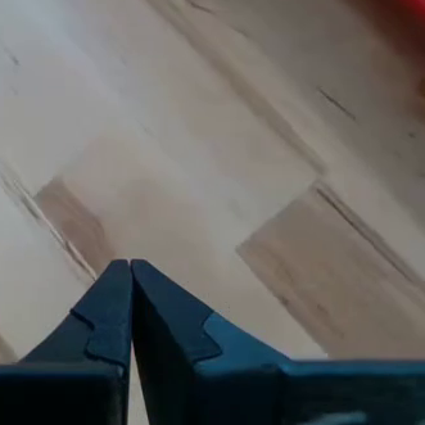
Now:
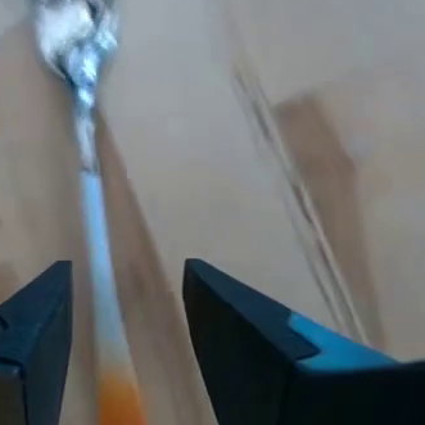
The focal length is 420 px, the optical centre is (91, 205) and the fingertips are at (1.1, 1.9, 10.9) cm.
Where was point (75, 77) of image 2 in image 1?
out of view
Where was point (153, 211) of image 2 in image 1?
out of view
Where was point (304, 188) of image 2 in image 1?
[72, 244]
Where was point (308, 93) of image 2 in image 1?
[55, 178]
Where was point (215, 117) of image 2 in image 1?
out of view
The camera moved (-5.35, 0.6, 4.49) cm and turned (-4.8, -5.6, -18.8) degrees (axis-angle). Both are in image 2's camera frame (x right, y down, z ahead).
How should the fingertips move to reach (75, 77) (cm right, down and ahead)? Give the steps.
In image 1: out of view, so can't triangulate
Estimated depth ≈ 12.9 cm
Right of the camera = (x - centre x) × depth / focal length = (75 - 91) × 12.9 / 420 = -0.5 cm
Down from the camera = (y - centre y) × depth / focal length = (77 - 205) × 12.9 / 420 = -3.9 cm
From the fingertips = (right, down, depth) - fingertips = (-0.5, -3.9, 12.9) - (1.1, 1.9, 10.9) = (-1.6, -5.8, 2.0) cm
Between the fingers? no
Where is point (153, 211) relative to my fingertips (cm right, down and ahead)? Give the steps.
In image 1: out of view, so can't triangulate
Estimated depth ≈ 12.6 cm
Right of the camera = (x - centre x) × depth / focal length = (153 - 91) × 12.6 / 420 = 1.9 cm
Down from the camera = (y - centre y) × depth / focal length = (211 - 205) × 12.6 / 420 = 0.2 cm
From the fingertips = (right, down, depth) - fingertips = (1.9, 0.2, 12.6) - (1.1, 1.9, 10.9) = (0.8, -1.7, 1.7) cm
Between the fingers? no
